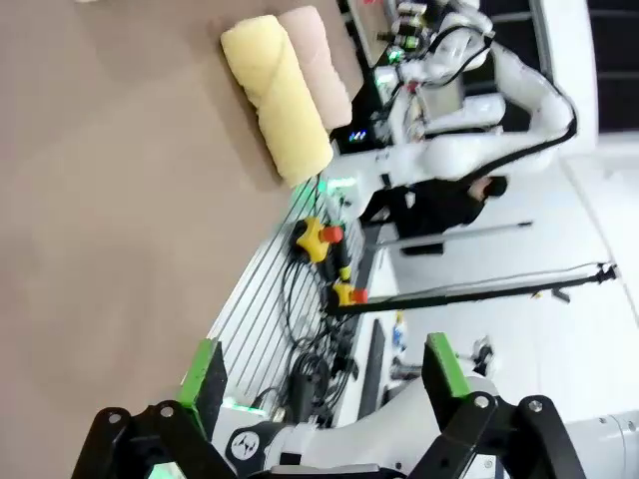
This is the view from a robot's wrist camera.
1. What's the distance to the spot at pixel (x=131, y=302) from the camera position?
25.4 centimeters
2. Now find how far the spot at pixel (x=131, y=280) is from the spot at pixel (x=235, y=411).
28.2 centimeters
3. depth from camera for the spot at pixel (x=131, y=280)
25.6 centimeters
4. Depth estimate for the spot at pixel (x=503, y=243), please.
287.4 centimeters
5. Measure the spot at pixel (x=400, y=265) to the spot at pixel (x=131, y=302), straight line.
309.2 centimeters
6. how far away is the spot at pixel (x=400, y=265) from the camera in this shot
321.0 centimeters
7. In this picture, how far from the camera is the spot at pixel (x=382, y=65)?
191.6 centimeters
